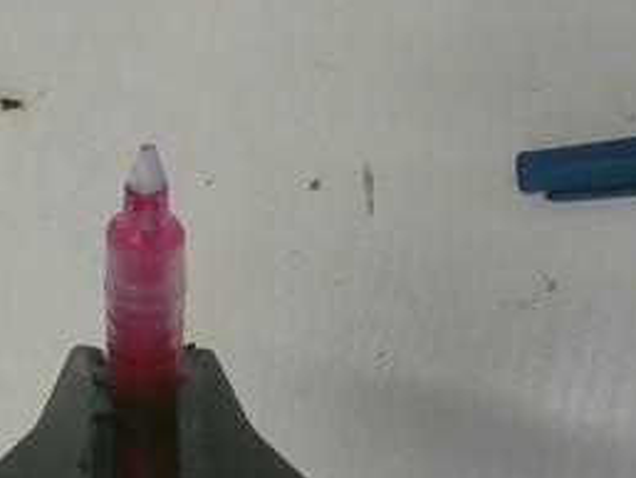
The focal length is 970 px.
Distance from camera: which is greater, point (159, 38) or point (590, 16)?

Point (159, 38).

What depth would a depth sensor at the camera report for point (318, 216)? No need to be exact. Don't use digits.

Twenty-nine centimetres.

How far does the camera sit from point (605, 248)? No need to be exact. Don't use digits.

Twenty-six centimetres.

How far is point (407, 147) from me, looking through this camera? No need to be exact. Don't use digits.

Twenty-eight centimetres.

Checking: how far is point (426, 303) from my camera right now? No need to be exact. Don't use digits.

Twenty-seven centimetres.

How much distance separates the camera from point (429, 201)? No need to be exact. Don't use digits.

Twenty-eight centimetres.

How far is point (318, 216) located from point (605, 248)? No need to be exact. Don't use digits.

Eight centimetres.

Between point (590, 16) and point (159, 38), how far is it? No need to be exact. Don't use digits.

Thirteen centimetres.

